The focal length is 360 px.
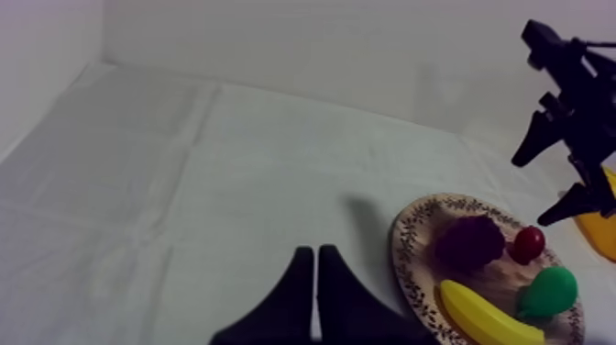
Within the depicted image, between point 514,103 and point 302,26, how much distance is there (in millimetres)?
510

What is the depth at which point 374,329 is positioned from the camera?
6.5cm

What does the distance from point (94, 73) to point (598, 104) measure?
2.484 ft

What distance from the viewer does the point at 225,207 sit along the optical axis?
39.2 cm

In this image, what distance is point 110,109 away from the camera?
484 millimetres

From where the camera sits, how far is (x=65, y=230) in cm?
29.7

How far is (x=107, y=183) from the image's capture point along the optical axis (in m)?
0.366

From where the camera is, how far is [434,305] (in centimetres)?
33.3

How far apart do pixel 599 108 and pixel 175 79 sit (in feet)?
2.127

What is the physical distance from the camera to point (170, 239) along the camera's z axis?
0.333 m

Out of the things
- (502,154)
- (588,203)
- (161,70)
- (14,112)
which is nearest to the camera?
(588,203)

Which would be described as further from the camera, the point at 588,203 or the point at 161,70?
the point at 161,70

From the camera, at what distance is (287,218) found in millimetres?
404

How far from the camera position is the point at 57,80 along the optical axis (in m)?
0.457

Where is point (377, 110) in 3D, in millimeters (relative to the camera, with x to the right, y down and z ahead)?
(141, -132, 705)

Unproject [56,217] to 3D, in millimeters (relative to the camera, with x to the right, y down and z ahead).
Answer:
(-267, 45, 305)

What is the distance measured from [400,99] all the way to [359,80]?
9.5cm

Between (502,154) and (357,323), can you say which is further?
(502,154)

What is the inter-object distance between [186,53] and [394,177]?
0.437 metres

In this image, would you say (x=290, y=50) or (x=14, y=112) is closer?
(x=14, y=112)

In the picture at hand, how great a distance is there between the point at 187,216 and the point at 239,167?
0.379 ft

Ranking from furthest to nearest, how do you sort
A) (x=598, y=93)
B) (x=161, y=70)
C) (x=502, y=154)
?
(x=502, y=154) > (x=161, y=70) > (x=598, y=93)

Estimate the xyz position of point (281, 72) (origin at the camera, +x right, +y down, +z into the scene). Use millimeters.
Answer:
(-49, -193, 651)
